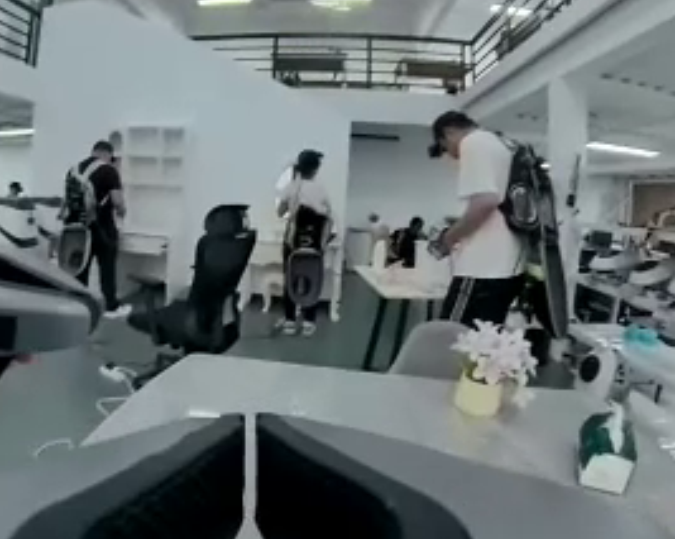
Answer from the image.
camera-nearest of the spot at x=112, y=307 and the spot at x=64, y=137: spot at x=112, y=307
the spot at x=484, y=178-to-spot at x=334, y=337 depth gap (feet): 5.9
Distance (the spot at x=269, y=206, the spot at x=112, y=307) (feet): 6.3
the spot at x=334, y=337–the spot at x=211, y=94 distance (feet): 9.4
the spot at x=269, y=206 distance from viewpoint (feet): 13.1
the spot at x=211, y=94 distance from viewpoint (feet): 12.2
